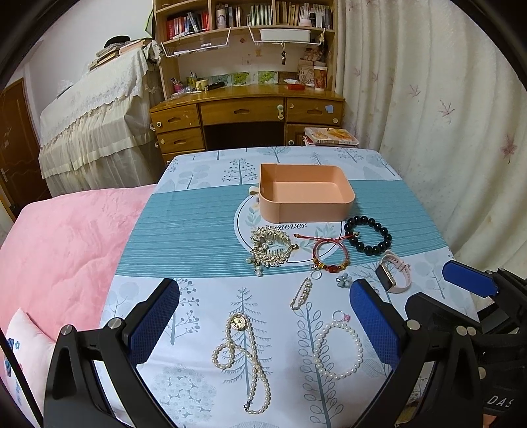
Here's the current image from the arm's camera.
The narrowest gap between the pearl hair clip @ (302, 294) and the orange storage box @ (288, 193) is 11.1 centimetres.
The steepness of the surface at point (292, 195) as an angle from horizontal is 1 degree.
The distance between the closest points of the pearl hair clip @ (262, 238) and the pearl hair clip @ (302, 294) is 4.5 centimetres.
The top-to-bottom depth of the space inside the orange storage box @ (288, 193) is 4.5 centimetres.
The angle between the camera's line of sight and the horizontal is 44 degrees.
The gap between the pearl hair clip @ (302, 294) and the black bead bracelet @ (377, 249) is 10.1 centimetres.
